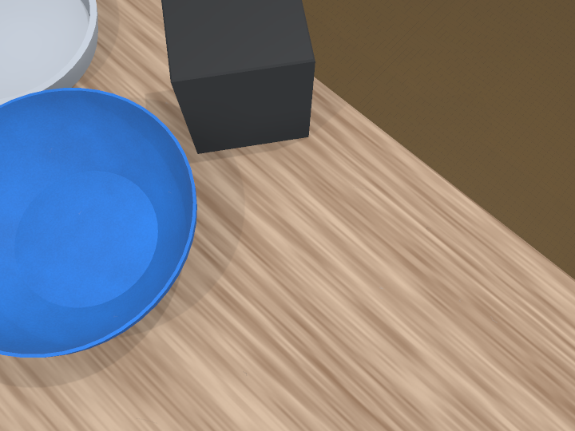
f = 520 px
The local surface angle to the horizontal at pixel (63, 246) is 0°.
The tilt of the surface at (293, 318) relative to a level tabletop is 0°.
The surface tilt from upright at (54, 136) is 38°.
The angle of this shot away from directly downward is 19°.
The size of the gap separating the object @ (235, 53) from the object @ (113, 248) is 0.9 cm.
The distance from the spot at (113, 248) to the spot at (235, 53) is 11.6 cm.
